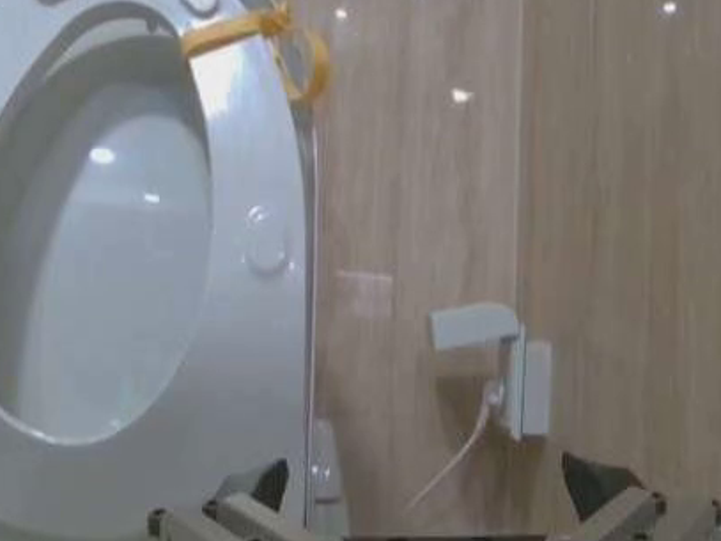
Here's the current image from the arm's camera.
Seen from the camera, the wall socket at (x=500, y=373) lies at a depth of 71 centimeters.
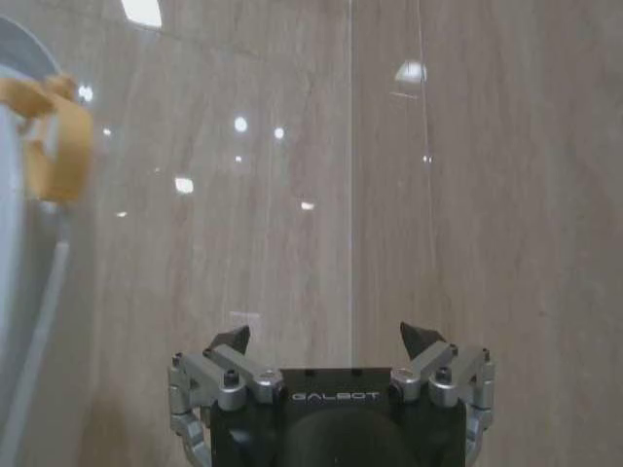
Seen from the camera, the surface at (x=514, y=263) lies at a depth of 19 centimeters.
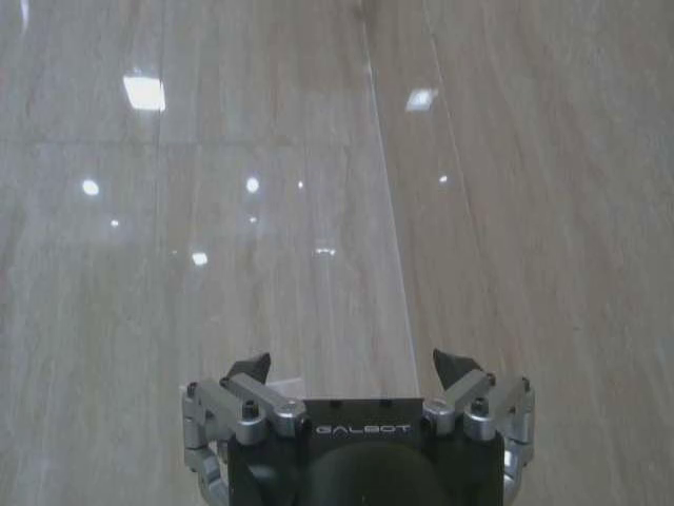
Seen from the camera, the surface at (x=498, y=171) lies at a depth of 38 centimeters.
